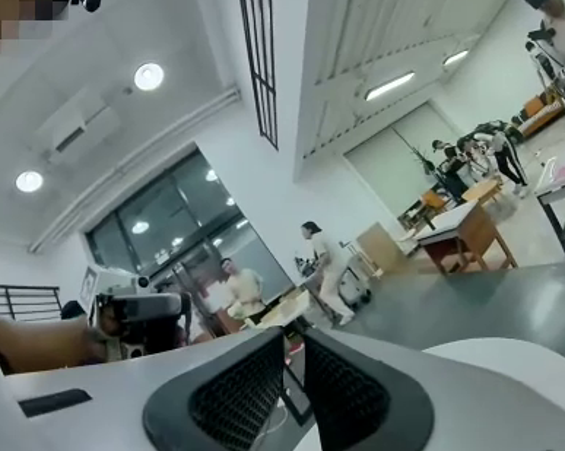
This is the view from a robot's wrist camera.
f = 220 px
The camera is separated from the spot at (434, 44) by 2.92 meters.
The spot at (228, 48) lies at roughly 3.40 meters from the camera.
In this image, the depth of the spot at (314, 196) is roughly 4.38 meters.
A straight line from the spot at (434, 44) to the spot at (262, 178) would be 4.34 meters long.
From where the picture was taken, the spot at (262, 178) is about 4.45 meters away.
